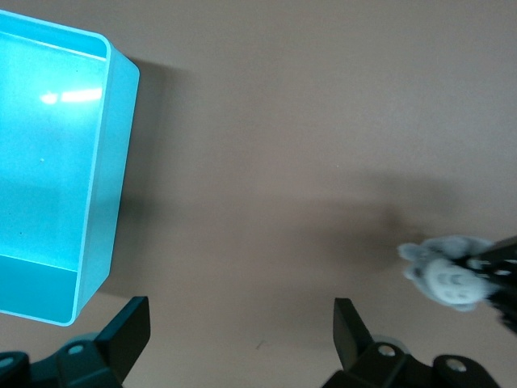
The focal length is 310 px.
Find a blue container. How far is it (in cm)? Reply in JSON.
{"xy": [56, 162], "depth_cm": 41.8}
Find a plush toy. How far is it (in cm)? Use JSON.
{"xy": [444, 276], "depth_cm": 31.1}
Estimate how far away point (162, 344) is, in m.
0.479
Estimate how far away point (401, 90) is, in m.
0.401
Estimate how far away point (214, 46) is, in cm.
38.9
